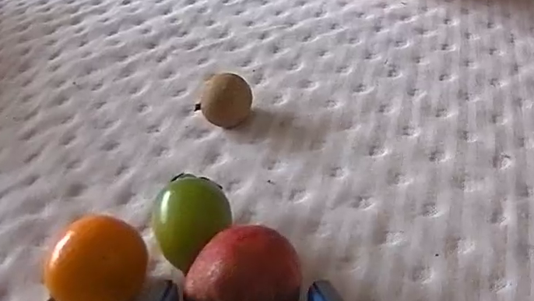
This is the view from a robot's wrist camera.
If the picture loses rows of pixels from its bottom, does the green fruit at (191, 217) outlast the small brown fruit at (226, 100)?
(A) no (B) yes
A
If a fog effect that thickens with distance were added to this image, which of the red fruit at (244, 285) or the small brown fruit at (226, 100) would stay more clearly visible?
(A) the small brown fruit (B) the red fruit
B
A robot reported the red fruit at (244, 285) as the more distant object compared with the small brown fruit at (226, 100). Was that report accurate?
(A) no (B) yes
A
